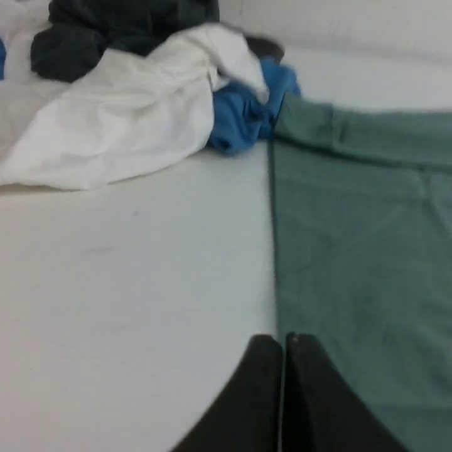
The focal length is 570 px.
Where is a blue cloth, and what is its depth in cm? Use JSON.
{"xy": [244, 117], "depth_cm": 53.8}
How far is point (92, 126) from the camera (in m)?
0.450
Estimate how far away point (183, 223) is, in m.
0.414
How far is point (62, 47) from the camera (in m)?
0.497
